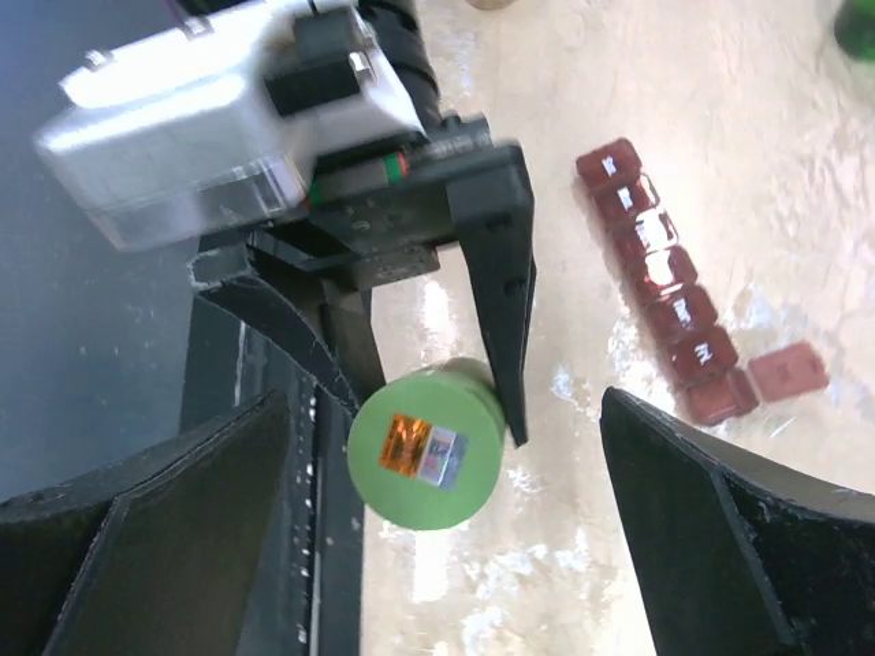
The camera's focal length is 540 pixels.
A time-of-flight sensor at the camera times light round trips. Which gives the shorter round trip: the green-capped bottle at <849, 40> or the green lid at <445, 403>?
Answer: the green lid
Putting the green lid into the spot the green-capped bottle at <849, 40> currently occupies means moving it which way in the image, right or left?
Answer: right
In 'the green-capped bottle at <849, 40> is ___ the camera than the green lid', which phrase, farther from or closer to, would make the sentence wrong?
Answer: closer to
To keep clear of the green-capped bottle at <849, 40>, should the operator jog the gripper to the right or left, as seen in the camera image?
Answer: left
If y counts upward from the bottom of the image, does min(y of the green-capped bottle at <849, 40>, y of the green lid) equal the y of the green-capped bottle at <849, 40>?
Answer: no
